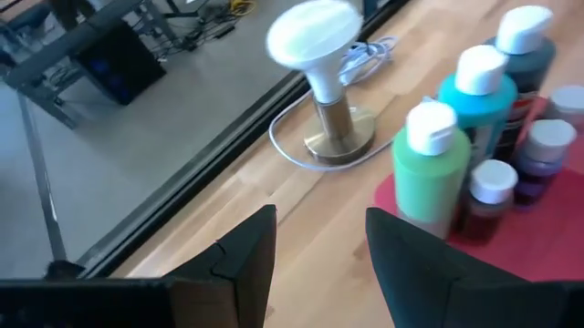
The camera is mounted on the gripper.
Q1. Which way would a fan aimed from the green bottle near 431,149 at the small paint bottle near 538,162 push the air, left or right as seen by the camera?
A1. right

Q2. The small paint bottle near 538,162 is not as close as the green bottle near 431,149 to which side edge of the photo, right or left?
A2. left

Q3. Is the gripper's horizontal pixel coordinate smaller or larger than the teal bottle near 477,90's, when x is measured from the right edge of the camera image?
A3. larger

